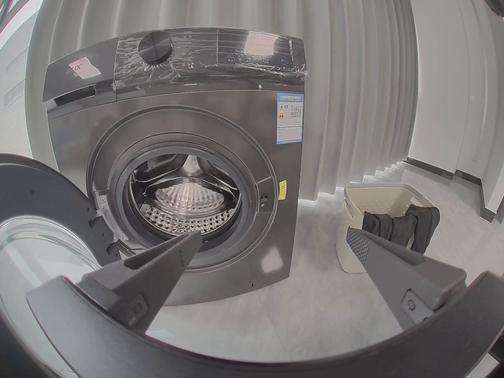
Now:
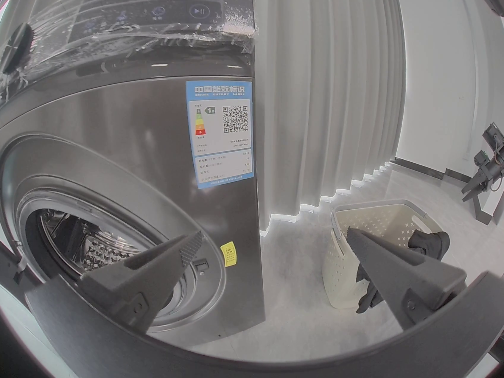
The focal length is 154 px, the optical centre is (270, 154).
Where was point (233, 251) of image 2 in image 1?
[285, 188]
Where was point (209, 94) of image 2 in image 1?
[286, 99]
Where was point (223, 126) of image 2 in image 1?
[291, 114]
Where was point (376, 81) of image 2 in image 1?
[388, 85]
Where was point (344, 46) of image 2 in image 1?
[358, 55]
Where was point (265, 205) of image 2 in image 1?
hidden
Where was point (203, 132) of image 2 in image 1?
[282, 116]
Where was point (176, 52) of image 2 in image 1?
[272, 78]
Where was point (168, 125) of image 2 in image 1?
[268, 111]
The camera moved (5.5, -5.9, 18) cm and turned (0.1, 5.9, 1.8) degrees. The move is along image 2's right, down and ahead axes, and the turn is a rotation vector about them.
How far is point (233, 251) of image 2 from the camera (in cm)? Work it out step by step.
In image 1: (285, 188)
Lens distortion: too large to triangulate
Estimated depth ~ 20.4 cm
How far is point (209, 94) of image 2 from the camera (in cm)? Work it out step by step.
In image 1: (286, 99)
Lens distortion: too large to triangulate
Estimated depth ~ 13.5 cm
